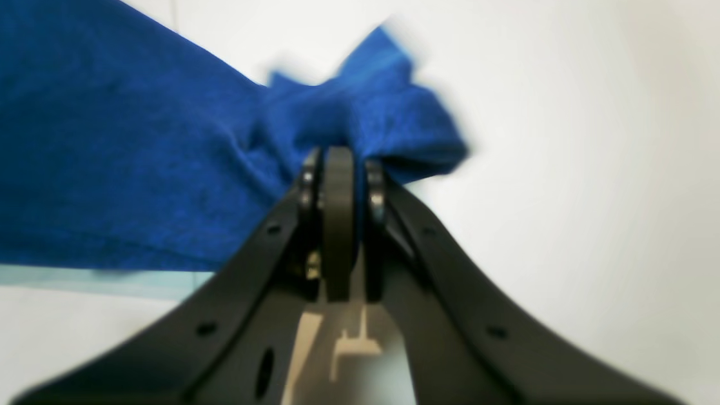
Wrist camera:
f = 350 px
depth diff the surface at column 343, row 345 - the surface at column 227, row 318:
13.0 cm.
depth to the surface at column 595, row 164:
22.4 cm.
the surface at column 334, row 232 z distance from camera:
9.3 cm.
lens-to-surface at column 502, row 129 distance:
22.2 cm.
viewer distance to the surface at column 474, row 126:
22.1 cm.
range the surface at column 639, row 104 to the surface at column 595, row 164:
5.4 cm.
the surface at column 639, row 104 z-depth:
23.2 cm.
